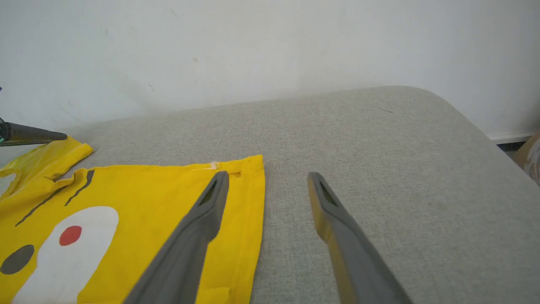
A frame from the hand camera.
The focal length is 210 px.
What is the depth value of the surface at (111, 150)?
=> 30.2cm.
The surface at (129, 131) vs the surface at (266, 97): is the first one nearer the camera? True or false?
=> True.
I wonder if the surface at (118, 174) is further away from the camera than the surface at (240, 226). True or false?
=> True.
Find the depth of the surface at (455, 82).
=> 46.1cm.
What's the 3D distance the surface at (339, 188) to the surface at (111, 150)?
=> 32.1cm.
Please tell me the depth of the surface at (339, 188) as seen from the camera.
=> 21.4cm.
